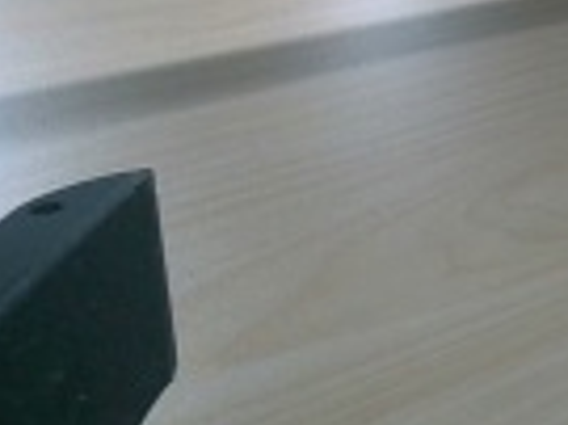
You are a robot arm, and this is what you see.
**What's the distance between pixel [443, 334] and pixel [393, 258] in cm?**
About 3 cm

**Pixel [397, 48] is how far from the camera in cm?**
About 36 cm

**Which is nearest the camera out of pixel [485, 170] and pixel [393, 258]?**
Pixel [393, 258]

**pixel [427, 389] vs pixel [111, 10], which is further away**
Pixel [111, 10]

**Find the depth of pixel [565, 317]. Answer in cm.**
About 21 cm

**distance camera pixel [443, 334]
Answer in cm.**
About 21 cm

